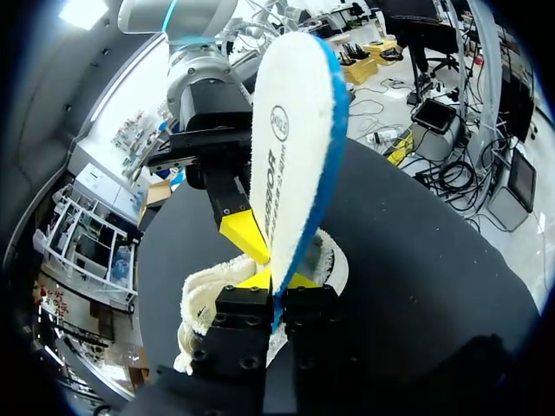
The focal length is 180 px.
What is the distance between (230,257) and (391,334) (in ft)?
0.78

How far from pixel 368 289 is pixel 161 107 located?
15.925 ft

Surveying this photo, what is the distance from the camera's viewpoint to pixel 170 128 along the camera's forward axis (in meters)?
3.38

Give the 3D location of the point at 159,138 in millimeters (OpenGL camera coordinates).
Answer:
(-2736, 1505, -3370)

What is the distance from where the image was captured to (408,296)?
0.404 feet

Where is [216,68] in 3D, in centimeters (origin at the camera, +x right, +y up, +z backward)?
(-7.1, 15.2, -15.6)

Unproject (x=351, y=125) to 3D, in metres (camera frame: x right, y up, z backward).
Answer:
(0.604, 0.657, -1.352)

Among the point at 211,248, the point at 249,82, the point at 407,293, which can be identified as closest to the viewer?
the point at 407,293

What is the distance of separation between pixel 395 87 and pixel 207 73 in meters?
2.00

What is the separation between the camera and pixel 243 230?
0.11 m

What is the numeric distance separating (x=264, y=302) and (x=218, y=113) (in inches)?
5.50

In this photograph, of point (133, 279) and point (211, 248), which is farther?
point (133, 279)

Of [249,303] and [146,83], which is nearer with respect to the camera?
[249,303]

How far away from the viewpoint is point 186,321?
0.13m

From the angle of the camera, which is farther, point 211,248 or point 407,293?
point 211,248

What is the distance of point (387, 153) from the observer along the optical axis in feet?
3.38

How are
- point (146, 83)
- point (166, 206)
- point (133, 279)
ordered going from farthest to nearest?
point (146, 83), point (133, 279), point (166, 206)

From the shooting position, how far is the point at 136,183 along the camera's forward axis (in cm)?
267.6

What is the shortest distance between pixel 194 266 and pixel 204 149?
25.7cm

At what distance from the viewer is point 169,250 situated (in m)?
0.39

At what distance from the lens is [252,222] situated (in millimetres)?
116

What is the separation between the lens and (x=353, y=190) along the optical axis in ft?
0.70

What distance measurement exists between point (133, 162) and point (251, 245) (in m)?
4.84
